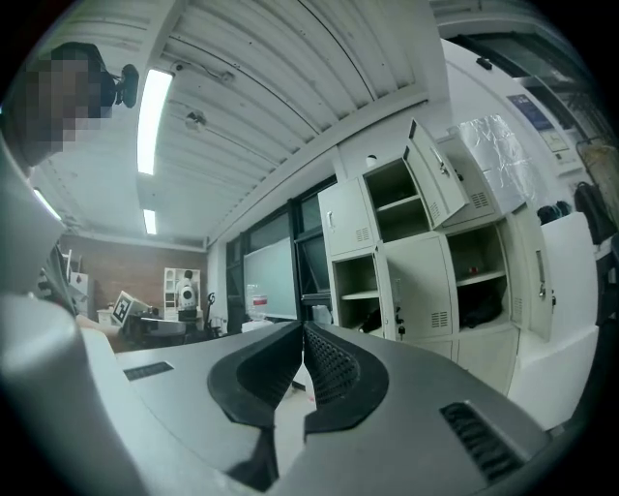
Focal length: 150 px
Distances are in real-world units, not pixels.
line length the spot at pixel 215,188 to the spot at pixel 376,289 = 8.8 ft
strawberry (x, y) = not found
